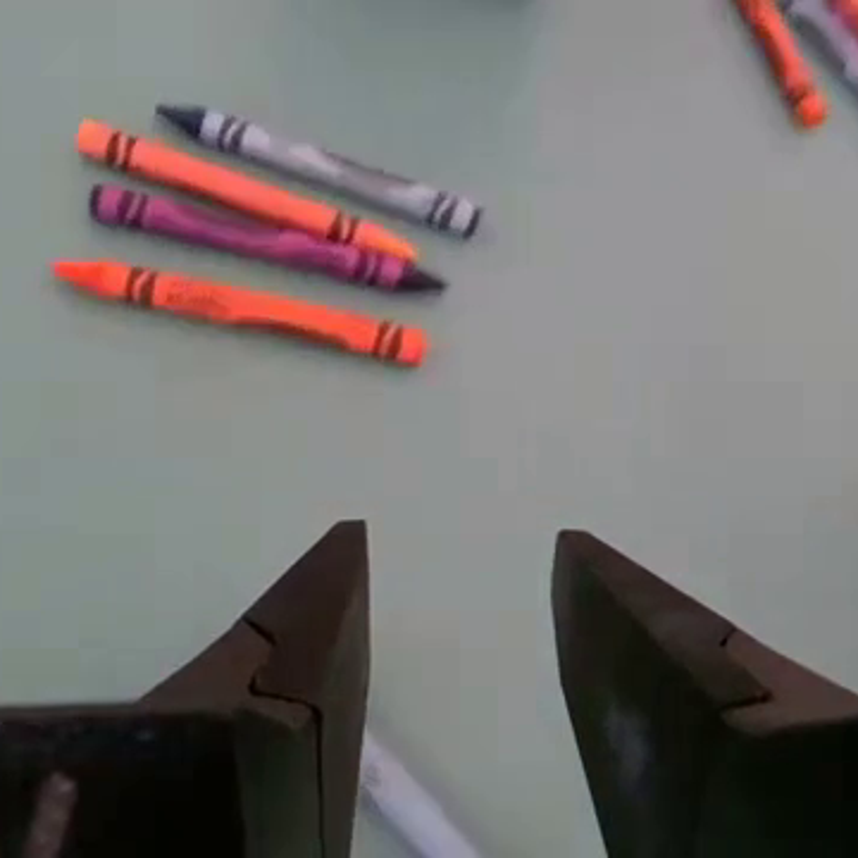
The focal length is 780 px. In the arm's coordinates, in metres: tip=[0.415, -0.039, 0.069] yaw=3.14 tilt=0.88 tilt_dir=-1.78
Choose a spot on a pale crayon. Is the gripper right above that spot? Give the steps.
Pale crayon: at (403, 806)
Going straight down, the gripper lands at: (375, 661)
Gap right in the picture ~ 0.005 m
Gap up in the picture ~ -0.028 m
Picture right, in the arm's axes = (cos(yaw), sin(yaw)) = (cos(3.14), sin(3.14)) = (-1.000, 0.002)
Picture up, in the arm's axes = (-sin(yaw), cos(yaw)) = (-0.002, -1.000)
Move = gap right * picture right + gap up * picture up = 0.005 * (-1.000, 0.002) + (-0.028) * (-0.002, -1.000) = (-0.005, 0.028) m
New position = tip + move = (0.415, -0.039) + (-0.005, 0.028) = (0.410, -0.011) m
Length of the move = sqrt((-0.005)**2 + 0.028**2) = 0.028 m
Lined up (within 0.02 m)? 0.028 >= 0.02, so no
